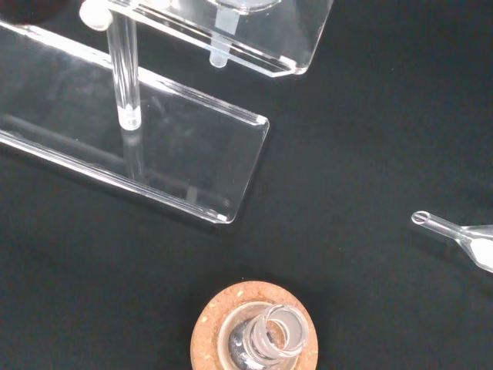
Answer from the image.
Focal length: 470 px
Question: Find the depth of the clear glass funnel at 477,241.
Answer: 36.3 centimeters.

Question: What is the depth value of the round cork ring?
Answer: 28.6 centimeters.

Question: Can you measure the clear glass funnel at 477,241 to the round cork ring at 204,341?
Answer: 22.1 centimeters.

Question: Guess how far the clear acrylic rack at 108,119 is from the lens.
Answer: 35.7 centimeters.

